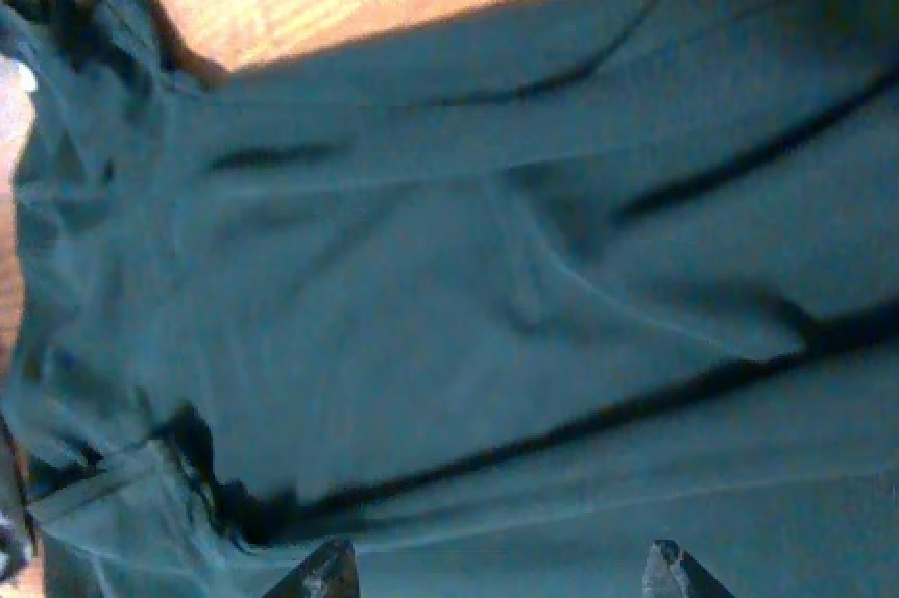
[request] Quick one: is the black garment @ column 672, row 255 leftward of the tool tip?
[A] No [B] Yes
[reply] A
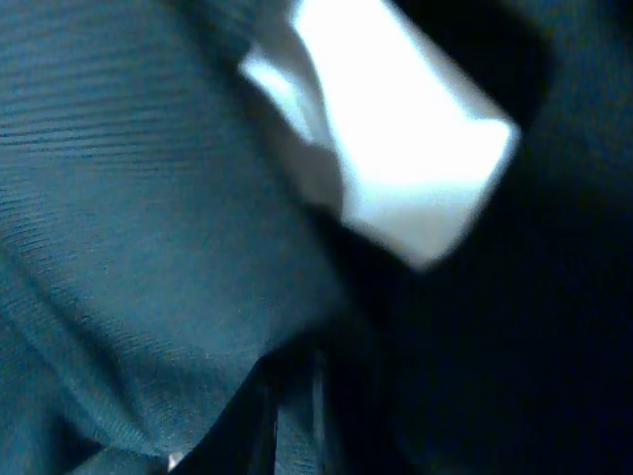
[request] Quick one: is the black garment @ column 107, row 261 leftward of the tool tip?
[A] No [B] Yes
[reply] B
